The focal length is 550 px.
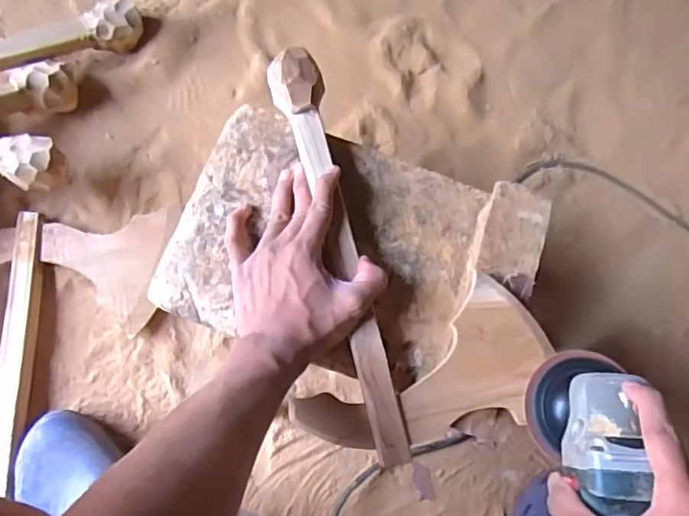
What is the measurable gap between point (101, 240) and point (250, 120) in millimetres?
237

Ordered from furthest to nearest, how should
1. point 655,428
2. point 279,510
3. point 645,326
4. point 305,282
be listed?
1. point 645,326
2. point 279,510
3. point 305,282
4. point 655,428

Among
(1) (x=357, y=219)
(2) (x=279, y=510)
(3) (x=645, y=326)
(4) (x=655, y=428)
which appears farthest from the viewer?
(3) (x=645, y=326)

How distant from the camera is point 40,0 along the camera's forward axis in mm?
681

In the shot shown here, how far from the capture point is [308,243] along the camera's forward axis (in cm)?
45.6

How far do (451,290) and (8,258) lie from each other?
48.5 cm

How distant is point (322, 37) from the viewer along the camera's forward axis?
71.9 cm

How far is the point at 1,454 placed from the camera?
579 millimetres

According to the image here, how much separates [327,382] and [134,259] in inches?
10.31

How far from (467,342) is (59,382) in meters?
0.445

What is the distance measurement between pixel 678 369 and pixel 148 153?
2.339ft

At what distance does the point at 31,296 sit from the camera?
0.608m

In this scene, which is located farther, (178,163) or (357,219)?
(178,163)

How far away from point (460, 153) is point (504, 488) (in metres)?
0.414

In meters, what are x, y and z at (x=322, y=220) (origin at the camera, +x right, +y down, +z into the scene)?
(-0.018, -0.031, 0.471)

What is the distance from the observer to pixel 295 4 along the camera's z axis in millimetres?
718

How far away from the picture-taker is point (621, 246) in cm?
72.6

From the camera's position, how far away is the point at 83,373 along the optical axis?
0.618 meters

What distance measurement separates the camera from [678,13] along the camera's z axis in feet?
2.590

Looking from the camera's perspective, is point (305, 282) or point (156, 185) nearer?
point (305, 282)

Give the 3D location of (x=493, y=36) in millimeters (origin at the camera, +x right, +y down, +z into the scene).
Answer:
(203, -301, 752)

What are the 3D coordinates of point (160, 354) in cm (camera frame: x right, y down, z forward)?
(-20.9, 11.0, 63.0)

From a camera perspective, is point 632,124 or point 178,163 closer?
point 178,163
